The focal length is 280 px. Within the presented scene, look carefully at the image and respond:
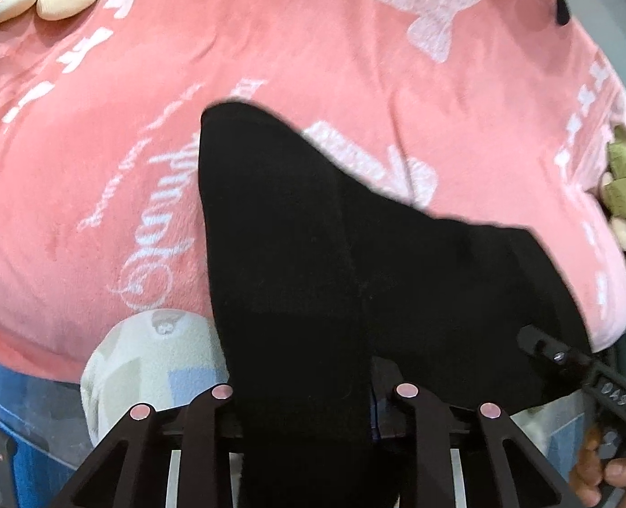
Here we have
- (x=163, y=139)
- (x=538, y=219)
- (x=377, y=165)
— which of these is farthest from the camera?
(x=538, y=219)

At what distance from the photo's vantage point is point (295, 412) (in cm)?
7.3

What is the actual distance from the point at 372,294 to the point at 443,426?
0.13 meters

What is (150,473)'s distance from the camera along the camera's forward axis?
0.151 feet

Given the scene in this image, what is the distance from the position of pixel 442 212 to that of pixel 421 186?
43 millimetres

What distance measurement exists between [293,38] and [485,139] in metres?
0.37

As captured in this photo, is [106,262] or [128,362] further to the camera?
[106,262]

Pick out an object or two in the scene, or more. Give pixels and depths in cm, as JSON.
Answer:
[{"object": "pink blanket", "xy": [89, 169], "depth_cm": 17.9}]

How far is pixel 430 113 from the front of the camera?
39.9cm

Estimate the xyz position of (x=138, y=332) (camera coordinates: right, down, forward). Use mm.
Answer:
(-101, 44, 133)

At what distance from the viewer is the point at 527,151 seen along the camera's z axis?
46.2cm

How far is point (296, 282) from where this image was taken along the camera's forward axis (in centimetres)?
10.7

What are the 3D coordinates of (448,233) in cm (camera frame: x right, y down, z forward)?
(11.6, -1.9, 21.9)

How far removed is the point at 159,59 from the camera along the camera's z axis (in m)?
0.27

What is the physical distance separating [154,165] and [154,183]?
0.72 inches

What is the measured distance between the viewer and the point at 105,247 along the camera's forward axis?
0.17 m

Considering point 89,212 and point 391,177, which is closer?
point 89,212

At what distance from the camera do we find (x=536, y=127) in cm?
49.1
